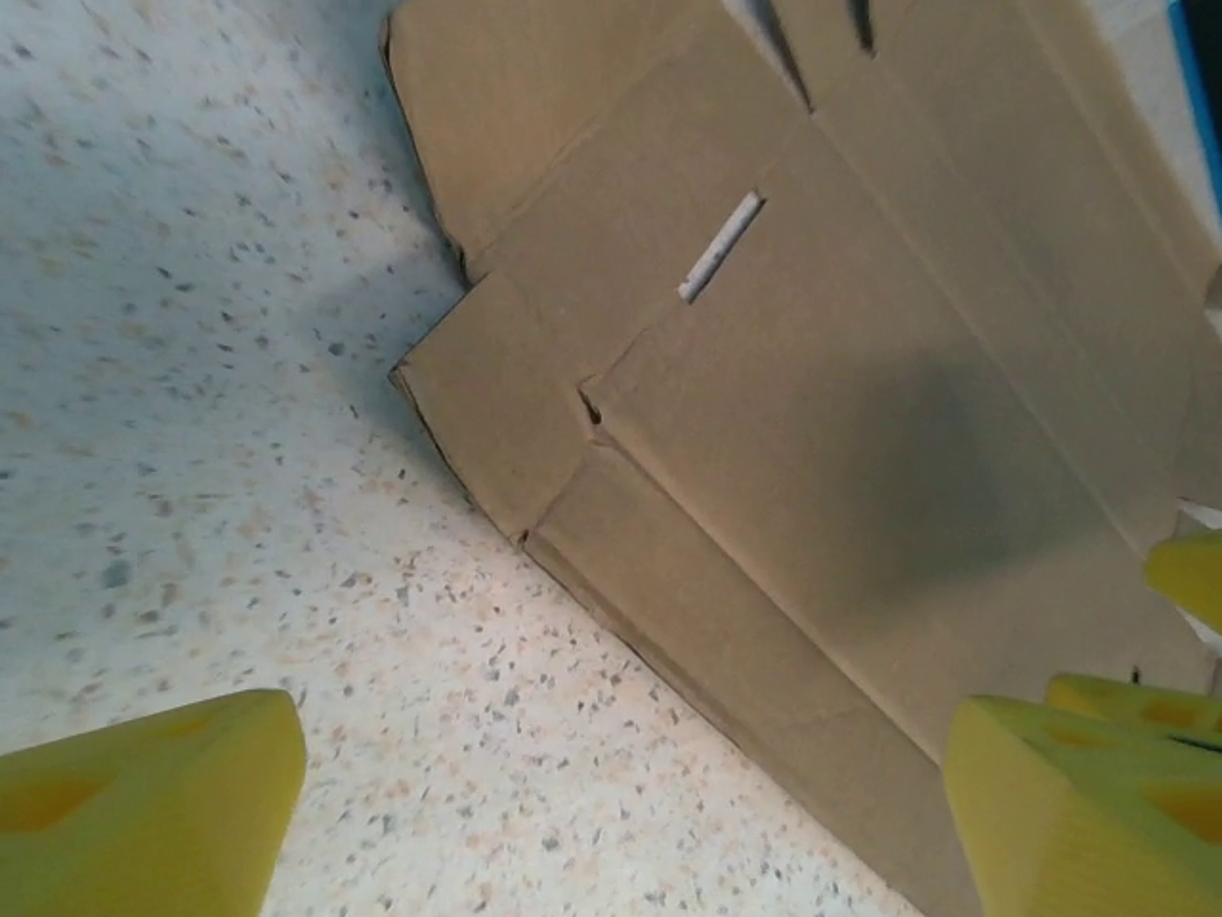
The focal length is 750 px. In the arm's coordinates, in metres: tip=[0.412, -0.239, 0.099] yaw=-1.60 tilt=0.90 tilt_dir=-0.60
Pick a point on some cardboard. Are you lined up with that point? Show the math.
Cardboard: pixel (863, 486)
Going straight down, the gripper lands at: (404, 694)
Offset right in the image ≈ 0.153 m
Offset up in the image ≈ 0.065 m
Image right, in the arm's axes = (cos(yaw), sin(yaw)) = (cos(-1.60), sin(-1.60)) = (-0.029, -1.000)
Image up, in the arm's axes = (-sin(yaw), cos(yaw)) = (1.000, -0.029)
Move = offset right · image right + offset up · image up = 0.153 · (-0.029, -1.000) + 0.065 · (1.000, -0.029) = (0.061, -0.155) m
New position = tip + move = (0.412, -0.239) + (0.061, -0.155) = (0.473, -0.394) m
Distance to move = √(0.061² + (-0.155)²) = 0.167 m
Lined up (within 0.02 m)? 0.167 ≥ 0.02, so no
